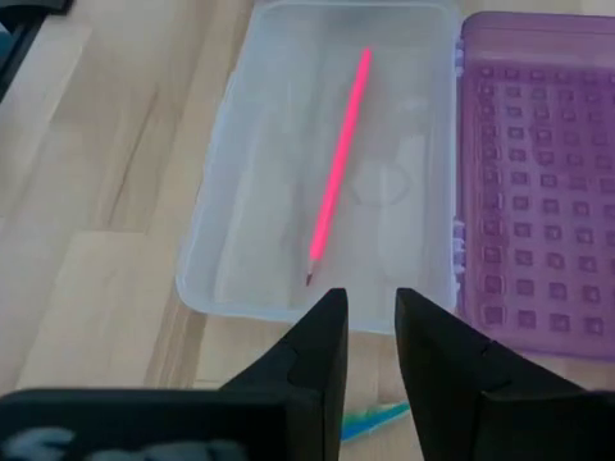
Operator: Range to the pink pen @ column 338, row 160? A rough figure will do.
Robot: 26 centimeters.
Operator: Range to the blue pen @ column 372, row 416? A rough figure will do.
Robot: 20 centimeters.
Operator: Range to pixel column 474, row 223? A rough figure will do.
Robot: 23 centimeters.
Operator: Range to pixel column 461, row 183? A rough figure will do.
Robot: 25 centimeters.
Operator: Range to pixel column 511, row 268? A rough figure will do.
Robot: 22 centimeters.
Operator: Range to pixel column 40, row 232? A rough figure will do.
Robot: 26 centimeters.
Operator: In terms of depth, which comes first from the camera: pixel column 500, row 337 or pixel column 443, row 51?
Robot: Pixel column 500, row 337.
